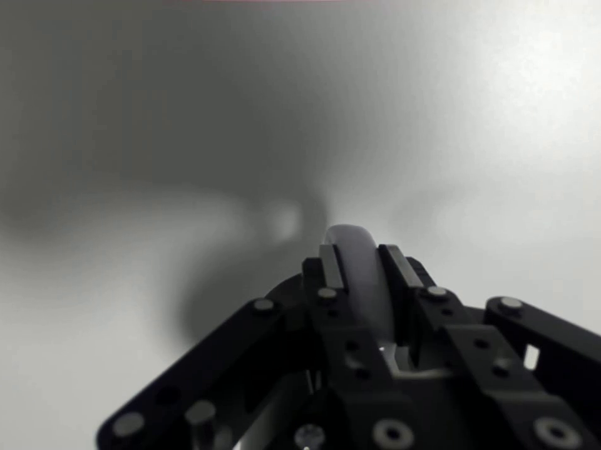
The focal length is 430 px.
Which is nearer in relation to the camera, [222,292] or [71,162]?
[71,162]

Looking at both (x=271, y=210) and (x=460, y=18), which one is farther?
(x=271, y=210)

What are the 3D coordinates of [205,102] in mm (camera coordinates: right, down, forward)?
(-45, -58, 201)

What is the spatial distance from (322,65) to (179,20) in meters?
0.066

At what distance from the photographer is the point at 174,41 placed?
18.9 centimetres

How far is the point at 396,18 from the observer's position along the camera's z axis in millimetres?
185

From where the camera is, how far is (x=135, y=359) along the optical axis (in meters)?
0.271

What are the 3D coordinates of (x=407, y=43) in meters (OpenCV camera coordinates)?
(0.046, -0.079, 0.190)

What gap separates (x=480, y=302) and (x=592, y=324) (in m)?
0.065

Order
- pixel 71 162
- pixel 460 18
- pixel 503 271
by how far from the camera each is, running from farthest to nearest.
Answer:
pixel 503 271 → pixel 71 162 → pixel 460 18

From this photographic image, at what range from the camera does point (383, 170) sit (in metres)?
0.215

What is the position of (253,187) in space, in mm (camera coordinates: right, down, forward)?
(-24, -19, 219)

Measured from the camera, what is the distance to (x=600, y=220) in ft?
0.738

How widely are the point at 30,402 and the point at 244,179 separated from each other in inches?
9.00

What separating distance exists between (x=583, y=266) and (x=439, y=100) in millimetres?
123

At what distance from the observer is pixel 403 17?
0.185m

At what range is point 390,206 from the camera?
22.3 cm

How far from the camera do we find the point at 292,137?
0.683ft

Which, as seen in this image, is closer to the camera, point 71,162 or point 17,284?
point 71,162

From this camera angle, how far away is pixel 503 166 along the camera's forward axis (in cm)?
21.3

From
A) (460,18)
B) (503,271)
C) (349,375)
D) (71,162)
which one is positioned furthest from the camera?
(503,271)

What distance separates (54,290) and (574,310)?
0.983ft

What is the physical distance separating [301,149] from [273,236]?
0.050 m
